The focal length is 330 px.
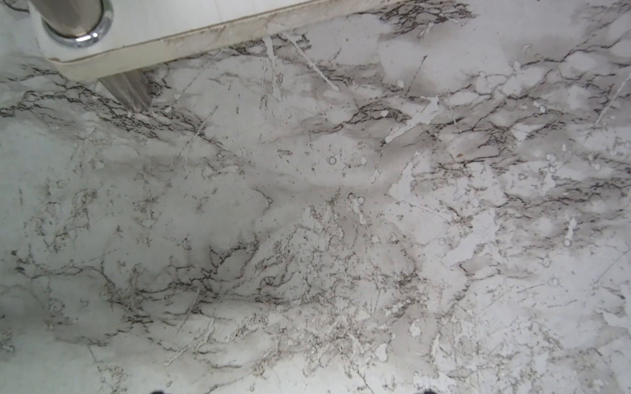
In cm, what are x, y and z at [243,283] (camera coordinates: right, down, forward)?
(-4.4, 4.9, 19.5)

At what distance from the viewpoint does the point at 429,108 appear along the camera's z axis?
23.4 cm

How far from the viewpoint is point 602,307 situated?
0.227 m

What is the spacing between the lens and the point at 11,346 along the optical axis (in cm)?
17.0

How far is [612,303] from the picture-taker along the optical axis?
0.228 metres

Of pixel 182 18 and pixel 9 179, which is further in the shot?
pixel 9 179

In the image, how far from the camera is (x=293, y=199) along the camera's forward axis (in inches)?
8.24

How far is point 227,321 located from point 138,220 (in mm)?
79

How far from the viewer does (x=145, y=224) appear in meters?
0.193

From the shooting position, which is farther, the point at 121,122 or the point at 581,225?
the point at 581,225

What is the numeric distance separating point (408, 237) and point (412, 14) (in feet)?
0.473

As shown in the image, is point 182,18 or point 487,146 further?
point 487,146

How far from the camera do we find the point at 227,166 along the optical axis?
0.679ft

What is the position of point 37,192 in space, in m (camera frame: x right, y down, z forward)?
(-0.168, -0.003, 0.187)

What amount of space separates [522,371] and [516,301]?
40mm

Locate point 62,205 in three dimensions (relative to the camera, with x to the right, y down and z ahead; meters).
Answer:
(-0.153, 0.005, 0.188)

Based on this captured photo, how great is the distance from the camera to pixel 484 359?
0.209 meters

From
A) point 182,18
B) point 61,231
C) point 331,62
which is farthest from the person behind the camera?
point 331,62

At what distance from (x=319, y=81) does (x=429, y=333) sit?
16.5 cm

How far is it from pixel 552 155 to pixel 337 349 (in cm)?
18.7

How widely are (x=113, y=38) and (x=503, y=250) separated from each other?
0.802 ft

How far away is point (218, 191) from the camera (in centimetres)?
20.3

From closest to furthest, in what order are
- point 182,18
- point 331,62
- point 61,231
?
point 182,18, point 61,231, point 331,62
